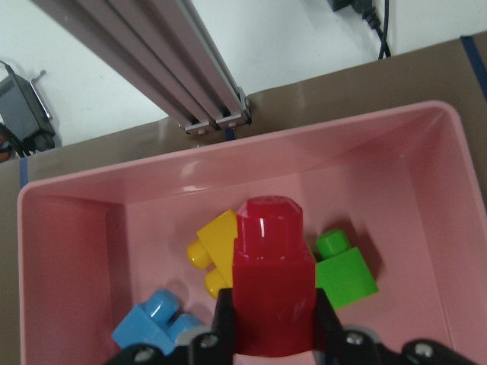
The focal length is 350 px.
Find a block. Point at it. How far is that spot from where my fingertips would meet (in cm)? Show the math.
Where the fingertips would meet: pixel (271, 309), depth ≈ 16.0 cm
Block: pixel (344, 275), depth ≈ 28.1 cm
Ahead = object depth - fingertip depth = 28.1 - 16.0 = 12.1 cm
Right of the fingertips ≈ 6.7 cm
Down from the fingertips ≈ 1.6 cm
Straight-line distance = sqrt(ahead^2 + right^2 + down^2) = sqrt(12.1^2 + 6.7^2 + 1.6^2) = 13.9 cm
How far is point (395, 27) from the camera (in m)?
0.42
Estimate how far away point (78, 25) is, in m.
0.18
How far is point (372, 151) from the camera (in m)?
0.30
